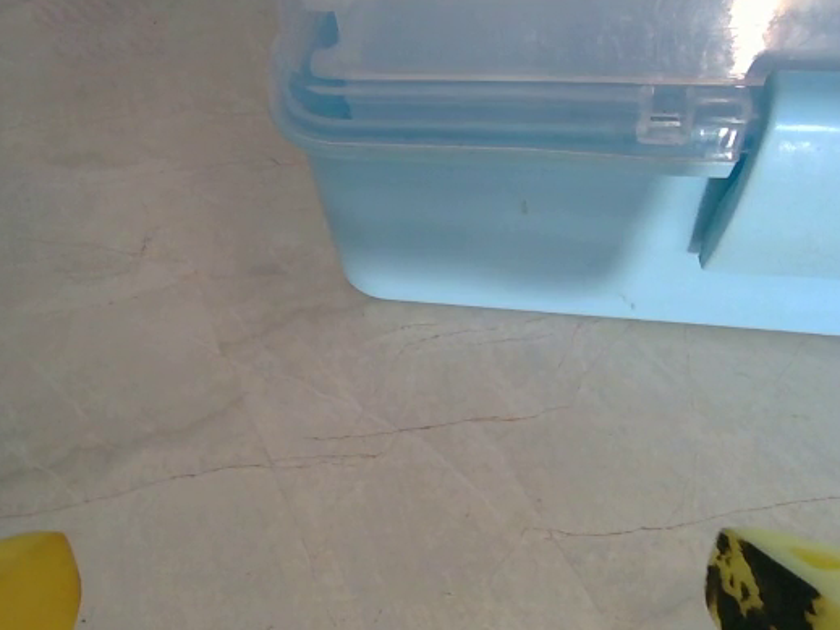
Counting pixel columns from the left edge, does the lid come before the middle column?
No.

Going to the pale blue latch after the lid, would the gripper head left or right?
Right.

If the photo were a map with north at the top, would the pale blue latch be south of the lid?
Yes.

